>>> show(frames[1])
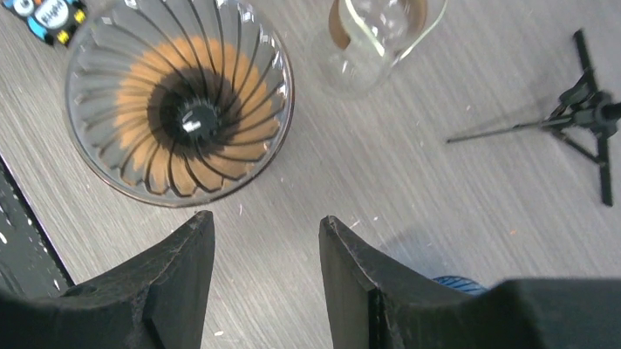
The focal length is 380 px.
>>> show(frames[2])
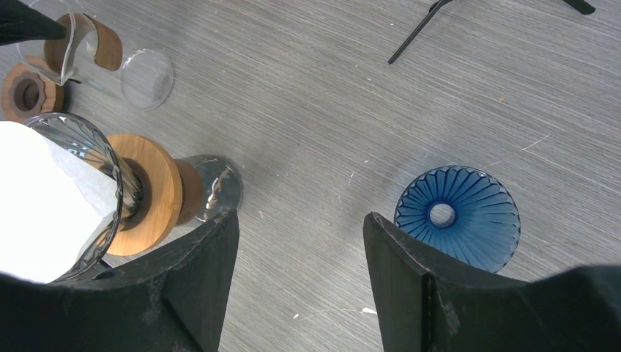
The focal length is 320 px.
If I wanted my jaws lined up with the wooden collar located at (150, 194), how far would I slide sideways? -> 12.1 cm left
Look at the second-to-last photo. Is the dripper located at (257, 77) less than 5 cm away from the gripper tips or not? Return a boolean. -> False
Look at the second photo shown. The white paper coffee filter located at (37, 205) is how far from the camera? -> Approximately 16.6 cm
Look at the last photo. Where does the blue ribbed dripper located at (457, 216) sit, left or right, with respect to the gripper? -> Right
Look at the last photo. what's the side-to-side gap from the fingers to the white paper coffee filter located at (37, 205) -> 14.0 cm left
